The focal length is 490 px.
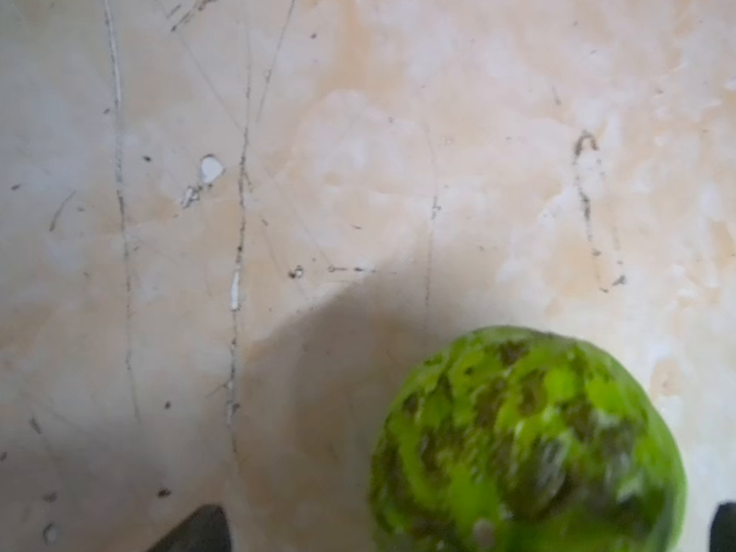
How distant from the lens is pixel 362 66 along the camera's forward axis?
162 mm

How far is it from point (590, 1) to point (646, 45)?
3.0 cm

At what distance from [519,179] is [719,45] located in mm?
129

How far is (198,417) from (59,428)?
0.029 meters

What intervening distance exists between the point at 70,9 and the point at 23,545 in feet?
0.409

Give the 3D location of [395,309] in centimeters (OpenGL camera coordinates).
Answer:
(1.0, -1.0, -15.4)

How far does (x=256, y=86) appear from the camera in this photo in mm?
155

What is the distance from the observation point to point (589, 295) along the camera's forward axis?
0.547 ft

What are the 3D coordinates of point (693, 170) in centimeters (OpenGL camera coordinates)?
(13.6, 4.1, -18.3)

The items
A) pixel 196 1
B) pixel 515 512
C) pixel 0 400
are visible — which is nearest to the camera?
pixel 515 512

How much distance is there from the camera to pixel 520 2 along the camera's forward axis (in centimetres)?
17.8

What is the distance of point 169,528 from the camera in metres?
0.136

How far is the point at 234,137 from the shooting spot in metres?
0.152

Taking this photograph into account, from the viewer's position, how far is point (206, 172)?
15.0 cm

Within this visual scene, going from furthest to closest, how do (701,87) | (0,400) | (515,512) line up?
(701,87) > (0,400) > (515,512)

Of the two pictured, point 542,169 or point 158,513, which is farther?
point 542,169

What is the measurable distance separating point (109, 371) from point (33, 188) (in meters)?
0.047

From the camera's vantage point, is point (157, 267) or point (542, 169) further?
point (542, 169)

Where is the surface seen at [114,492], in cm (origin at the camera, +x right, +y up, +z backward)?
(-5.8, -4.8, -13.6)

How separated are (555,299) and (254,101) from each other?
113 mm

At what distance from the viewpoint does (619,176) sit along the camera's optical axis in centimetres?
17.6

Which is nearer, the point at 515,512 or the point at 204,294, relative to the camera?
the point at 515,512

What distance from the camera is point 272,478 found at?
14.2 cm
